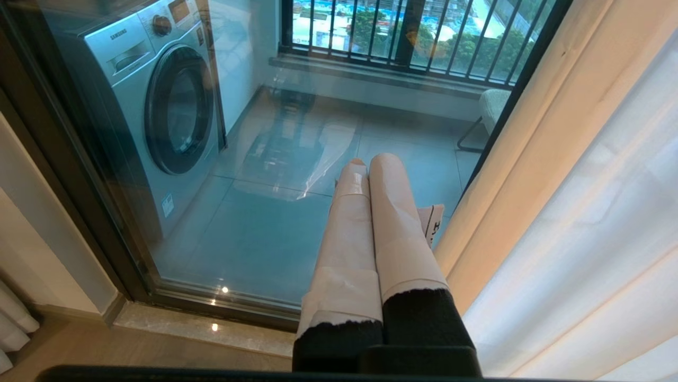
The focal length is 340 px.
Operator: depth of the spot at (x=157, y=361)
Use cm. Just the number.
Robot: 110.0
